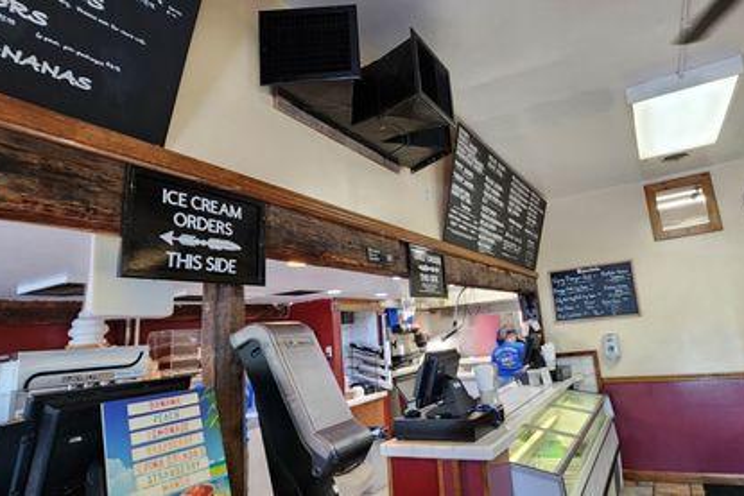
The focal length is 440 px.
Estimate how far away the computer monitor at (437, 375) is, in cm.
258.2
